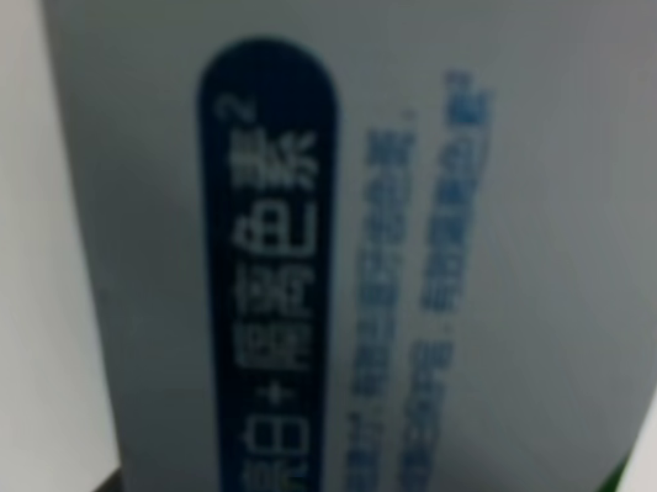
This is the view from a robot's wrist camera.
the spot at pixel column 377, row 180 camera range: 0.072 m.
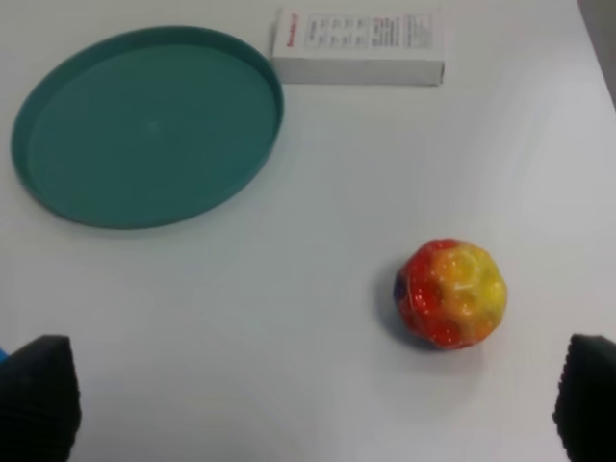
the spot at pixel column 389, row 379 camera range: 0.375 m.
